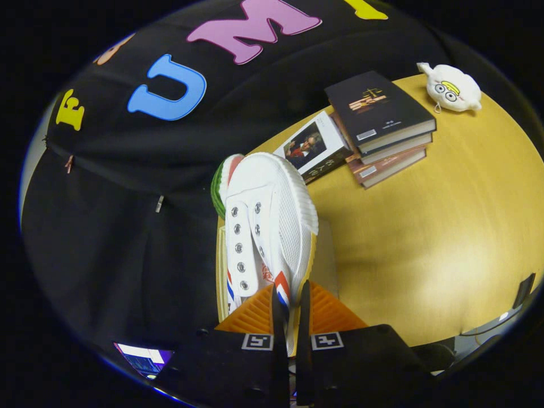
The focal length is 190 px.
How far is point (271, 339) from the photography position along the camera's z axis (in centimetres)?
6.0

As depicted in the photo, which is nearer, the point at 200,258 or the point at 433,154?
the point at 433,154

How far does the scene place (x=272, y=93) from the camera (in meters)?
0.60

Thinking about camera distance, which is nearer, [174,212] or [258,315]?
[258,315]

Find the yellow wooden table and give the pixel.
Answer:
(434, 226)

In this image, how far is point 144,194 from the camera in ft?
3.32

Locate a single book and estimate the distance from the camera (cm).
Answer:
[315,147], 43.3 cm

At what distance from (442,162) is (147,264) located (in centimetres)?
136.3

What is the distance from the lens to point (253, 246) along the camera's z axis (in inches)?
5.51

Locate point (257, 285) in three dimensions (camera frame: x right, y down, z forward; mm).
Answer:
(-12, 71, 128)

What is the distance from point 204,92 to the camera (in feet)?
1.85

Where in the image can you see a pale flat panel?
(324, 255)

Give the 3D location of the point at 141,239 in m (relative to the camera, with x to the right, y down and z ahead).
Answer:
(-0.803, 0.230, 0.908)

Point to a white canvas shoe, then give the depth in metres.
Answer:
[267,226], 0.133 metres

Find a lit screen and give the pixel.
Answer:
(143, 357)

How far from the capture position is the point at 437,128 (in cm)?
27.0

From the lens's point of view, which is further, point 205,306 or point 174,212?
point 174,212

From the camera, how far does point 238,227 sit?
6.07 inches

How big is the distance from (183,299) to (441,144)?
1395 mm

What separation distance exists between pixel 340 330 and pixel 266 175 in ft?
0.44

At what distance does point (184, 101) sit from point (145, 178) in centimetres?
60.9

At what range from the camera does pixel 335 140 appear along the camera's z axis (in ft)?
1.25

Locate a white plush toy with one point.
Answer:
(451, 88)
